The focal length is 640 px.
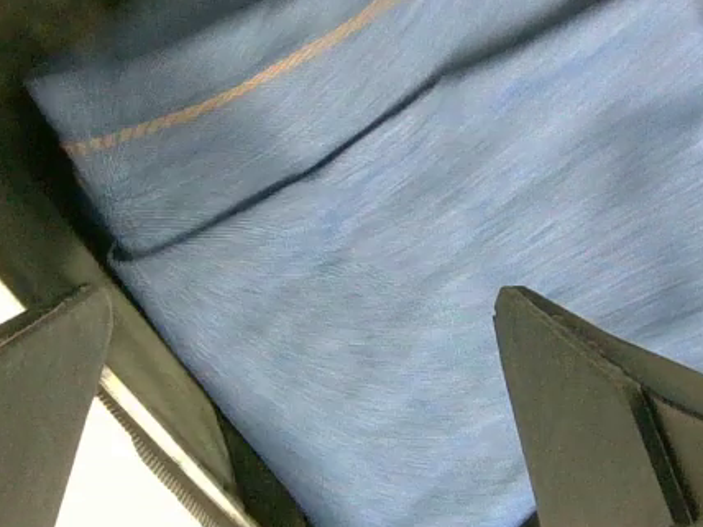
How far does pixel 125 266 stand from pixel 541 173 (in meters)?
0.159

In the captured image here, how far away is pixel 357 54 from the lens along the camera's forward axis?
0.206 m

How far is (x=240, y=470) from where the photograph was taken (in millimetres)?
226

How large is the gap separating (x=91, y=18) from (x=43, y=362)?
0.168 m

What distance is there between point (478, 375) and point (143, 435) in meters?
0.130

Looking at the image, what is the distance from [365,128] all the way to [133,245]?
3.30 inches

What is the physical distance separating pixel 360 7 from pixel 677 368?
5.96 inches

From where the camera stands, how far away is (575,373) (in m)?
0.106

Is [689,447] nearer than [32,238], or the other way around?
[689,447]

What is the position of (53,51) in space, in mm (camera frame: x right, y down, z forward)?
(-110, -78, 227)

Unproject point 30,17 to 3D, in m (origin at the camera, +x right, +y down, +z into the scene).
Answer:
(-0.116, -0.089, 0.221)

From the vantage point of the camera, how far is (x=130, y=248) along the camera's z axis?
7.58 inches

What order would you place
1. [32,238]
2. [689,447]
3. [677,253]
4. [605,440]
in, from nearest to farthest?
[689,447] < [605,440] < [32,238] < [677,253]

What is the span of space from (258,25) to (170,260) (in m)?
0.077

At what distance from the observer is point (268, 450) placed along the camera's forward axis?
22.5 centimetres

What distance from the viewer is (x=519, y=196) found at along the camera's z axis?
0.826 feet

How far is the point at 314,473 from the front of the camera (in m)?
0.230

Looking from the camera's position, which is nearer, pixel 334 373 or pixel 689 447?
pixel 689 447

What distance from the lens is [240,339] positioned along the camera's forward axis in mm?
211

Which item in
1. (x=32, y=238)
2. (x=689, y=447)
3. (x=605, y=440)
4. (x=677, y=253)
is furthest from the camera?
(x=677, y=253)

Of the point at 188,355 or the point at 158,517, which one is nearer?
the point at 188,355

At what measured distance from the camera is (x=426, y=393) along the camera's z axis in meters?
0.246

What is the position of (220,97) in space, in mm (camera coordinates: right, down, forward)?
(-39, -50, 189)
